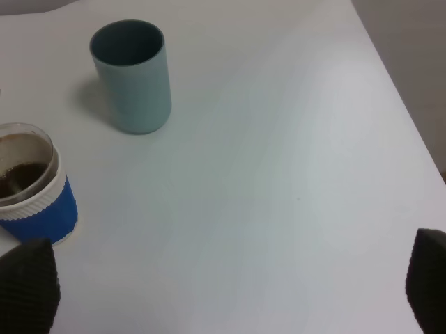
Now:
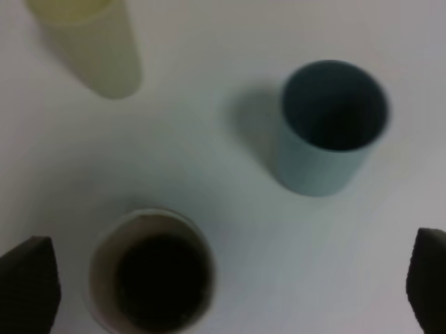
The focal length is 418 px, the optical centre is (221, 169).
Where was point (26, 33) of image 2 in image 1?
out of view
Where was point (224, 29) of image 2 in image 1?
[60, 49]
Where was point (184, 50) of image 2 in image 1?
[29, 67]
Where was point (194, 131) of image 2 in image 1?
[47, 114]
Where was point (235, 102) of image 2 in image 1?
[77, 90]
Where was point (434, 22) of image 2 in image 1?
[212, 18]
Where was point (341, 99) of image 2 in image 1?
[139, 53]
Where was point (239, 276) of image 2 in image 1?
[99, 193]
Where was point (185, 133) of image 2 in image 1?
[39, 117]
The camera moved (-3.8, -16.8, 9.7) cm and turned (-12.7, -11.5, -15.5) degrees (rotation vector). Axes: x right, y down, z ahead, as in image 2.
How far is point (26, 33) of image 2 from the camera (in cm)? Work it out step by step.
Same point in image 1: out of view, so can't triangulate
Estimated depth ~ 42.6 cm
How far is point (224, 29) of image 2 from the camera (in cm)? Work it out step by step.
Same point in image 1: (60, 49)
Lens distortion: small
With the camera's turn undone = (60, 49) rotated by (12.7, 11.5, 15.5) degrees = (190, -81)
Shift in y = -81 - 29 = -110 px
Pixels from centre = -81 - 169 = -250 px
Depth = (focal length * move down - pixels from centre * move ahead) / shift = (418 * (-16.8) - (-250) * 9.7) / (-110) = (-7022.4 - (-2425)) / (-110) = -4597.4 / (-110) = 41.8 cm
